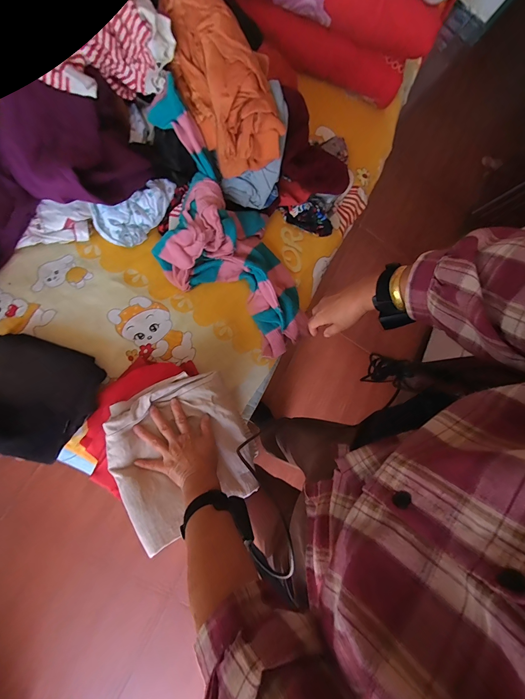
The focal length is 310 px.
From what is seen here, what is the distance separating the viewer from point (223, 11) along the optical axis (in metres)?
0.544

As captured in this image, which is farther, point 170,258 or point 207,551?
point 170,258

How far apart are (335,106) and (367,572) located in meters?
1.223

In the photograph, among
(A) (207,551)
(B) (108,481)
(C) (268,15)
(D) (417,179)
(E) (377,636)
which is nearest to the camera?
(E) (377,636)

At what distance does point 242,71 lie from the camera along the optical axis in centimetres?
55.3

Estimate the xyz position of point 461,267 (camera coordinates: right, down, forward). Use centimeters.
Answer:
(20.2, -8.4, 31.5)

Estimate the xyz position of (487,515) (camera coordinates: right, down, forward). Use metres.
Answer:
(0.129, 0.096, 0.182)

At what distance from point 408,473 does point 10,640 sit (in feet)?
4.928

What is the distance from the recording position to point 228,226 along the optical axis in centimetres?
70.7

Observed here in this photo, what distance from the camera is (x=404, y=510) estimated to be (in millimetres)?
208

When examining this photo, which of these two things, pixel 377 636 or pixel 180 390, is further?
pixel 180 390

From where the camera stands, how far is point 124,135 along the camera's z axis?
664mm

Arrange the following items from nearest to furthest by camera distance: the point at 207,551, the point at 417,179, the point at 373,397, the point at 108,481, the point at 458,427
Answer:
the point at 458,427 → the point at 207,551 → the point at 108,481 → the point at 373,397 → the point at 417,179

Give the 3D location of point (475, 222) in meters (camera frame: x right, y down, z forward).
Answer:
(1.324, -0.797, 1.926)

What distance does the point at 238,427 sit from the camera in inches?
22.58

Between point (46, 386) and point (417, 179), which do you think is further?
point (417, 179)

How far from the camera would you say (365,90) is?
0.998 m

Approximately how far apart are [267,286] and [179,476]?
1.506 feet

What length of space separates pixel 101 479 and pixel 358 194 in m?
1.041

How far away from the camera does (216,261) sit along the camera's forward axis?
725mm

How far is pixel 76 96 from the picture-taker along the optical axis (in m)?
0.560

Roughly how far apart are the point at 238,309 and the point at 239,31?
0.541 m

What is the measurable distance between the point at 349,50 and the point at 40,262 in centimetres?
106.9
